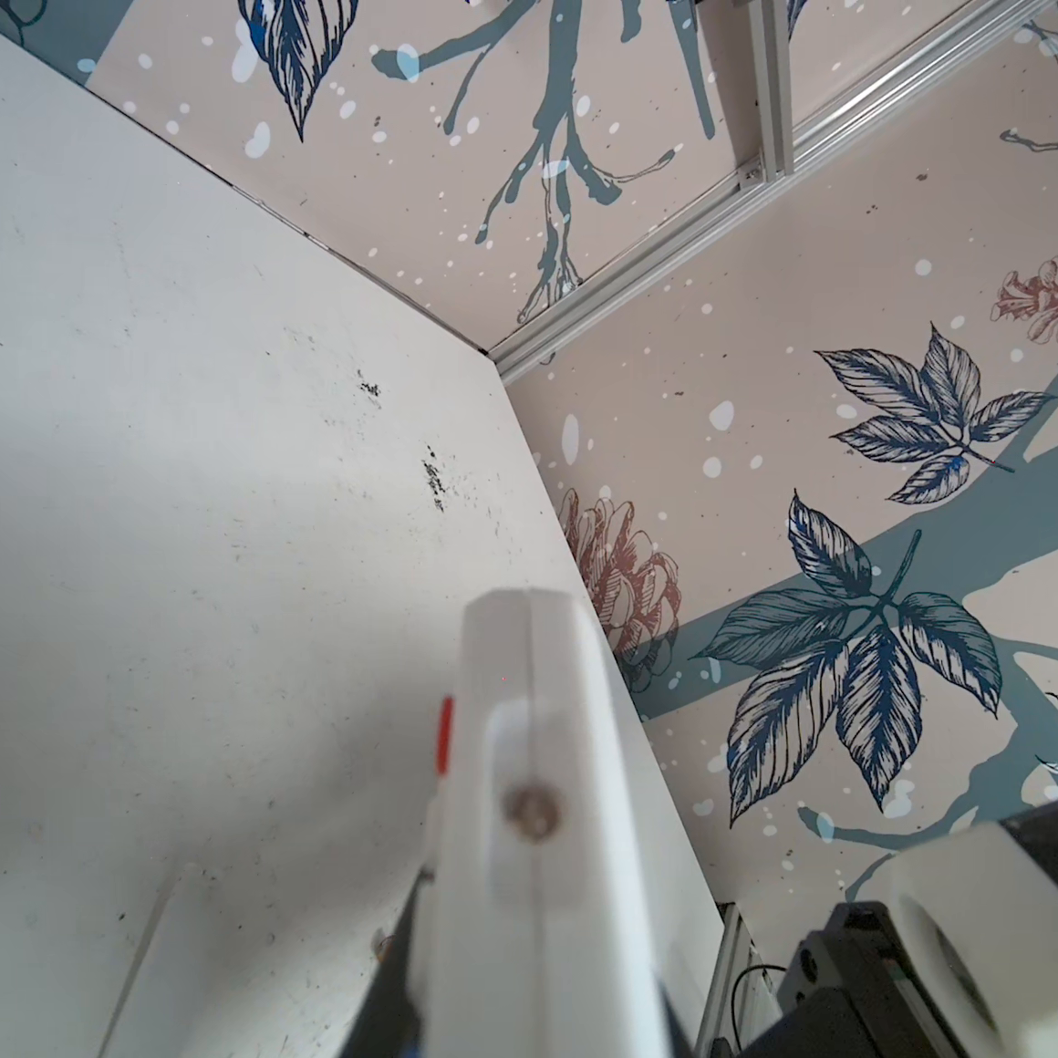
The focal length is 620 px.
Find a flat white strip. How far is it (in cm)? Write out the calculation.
Location: (155, 976)
Edge pixels: (131, 967), (205, 995)
Apparent size = √((205 − 131)² + (995 − 967)²) = 79 px
Real size ≈ 2.8 cm
Distance = focal length × real size ÷ apparent size = 620 × 2.8 ÷ 79 = 22.0 cm
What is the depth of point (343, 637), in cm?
36.1
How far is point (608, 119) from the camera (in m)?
0.62
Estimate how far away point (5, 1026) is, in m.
0.17
